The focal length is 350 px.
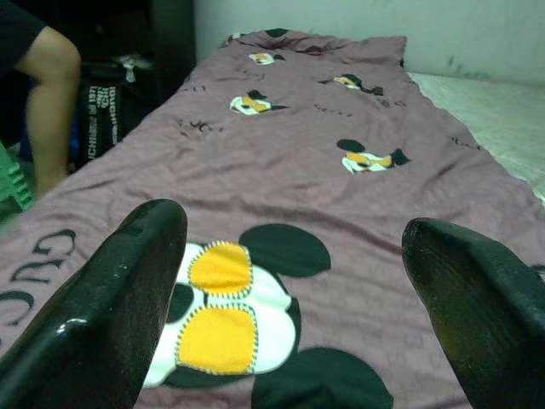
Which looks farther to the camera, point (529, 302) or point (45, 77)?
point (45, 77)

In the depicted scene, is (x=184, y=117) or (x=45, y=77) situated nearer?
(x=184, y=117)

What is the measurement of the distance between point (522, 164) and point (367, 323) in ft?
1.939

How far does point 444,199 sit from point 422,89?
0.743 m

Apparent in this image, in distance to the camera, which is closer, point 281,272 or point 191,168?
point 281,272

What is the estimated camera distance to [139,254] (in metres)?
0.068

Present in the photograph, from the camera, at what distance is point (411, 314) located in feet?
1.098

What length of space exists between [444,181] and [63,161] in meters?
0.990

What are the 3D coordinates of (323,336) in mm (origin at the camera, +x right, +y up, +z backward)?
(44, -117, -309)

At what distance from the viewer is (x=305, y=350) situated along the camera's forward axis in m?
0.295

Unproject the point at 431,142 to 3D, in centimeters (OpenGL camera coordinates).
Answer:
(31.0, 12.3, -68.4)

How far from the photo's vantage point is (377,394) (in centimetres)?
26.0

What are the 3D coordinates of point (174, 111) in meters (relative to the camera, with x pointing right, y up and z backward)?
(-0.208, 0.196, -0.729)

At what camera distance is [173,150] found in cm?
58.4

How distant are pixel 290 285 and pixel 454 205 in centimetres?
28.5

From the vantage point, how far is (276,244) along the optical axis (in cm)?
40.6

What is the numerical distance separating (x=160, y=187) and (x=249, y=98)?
431 mm

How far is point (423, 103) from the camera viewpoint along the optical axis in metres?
0.898

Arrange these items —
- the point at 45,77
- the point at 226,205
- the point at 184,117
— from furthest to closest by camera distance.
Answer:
the point at 45,77 → the point at 184,117 → the point at 226,205

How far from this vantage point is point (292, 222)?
0.440 metres

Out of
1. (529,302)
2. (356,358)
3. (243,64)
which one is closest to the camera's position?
(529,302)

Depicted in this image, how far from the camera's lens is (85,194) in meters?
0.460

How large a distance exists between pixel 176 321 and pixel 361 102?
72.4 cm
